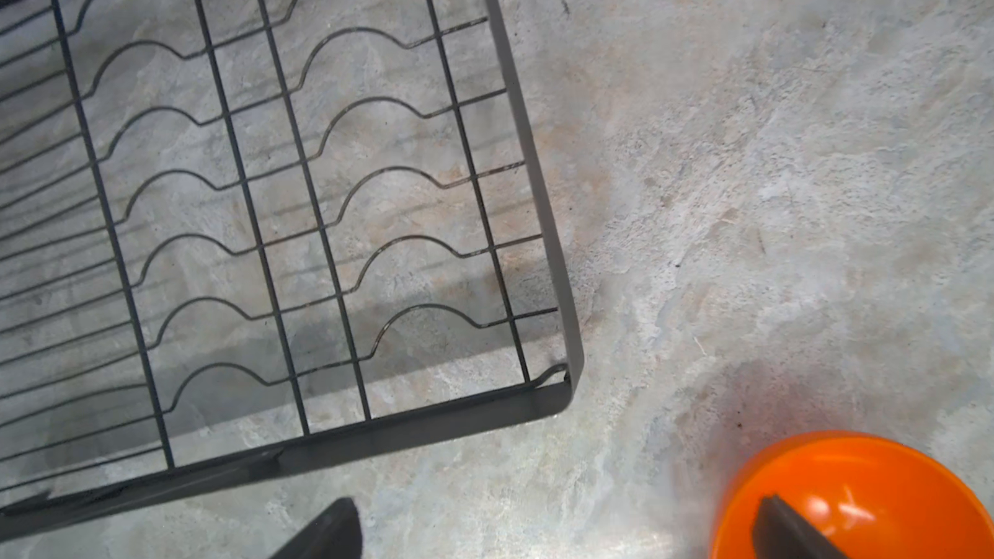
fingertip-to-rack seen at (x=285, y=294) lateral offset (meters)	0.161 to the left
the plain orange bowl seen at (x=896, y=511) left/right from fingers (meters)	0.154 to the right
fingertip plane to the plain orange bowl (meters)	0.060
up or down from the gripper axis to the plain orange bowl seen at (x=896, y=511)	down
